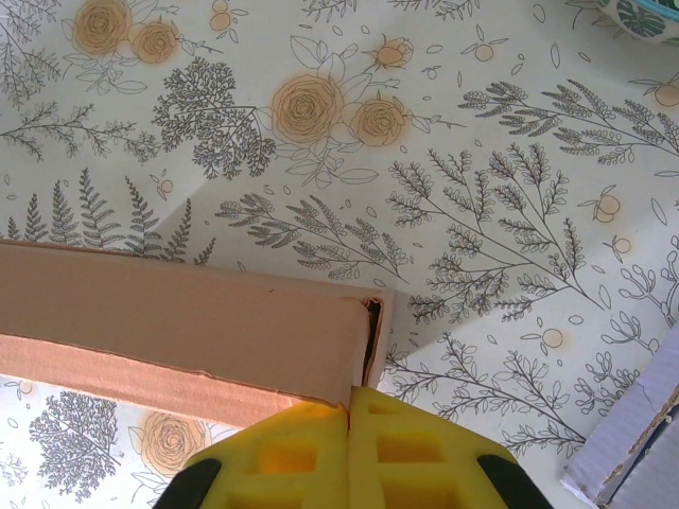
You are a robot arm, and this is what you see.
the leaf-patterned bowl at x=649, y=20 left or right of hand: right
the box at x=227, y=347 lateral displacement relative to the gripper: left 3 centimeters
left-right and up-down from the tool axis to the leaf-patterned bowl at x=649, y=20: right 12 centimeters and up 9 centimeters
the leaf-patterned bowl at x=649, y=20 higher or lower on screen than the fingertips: higher
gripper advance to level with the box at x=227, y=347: 2 centimeters
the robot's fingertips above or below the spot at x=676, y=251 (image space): below
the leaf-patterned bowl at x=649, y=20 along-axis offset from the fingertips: 12 centimeters
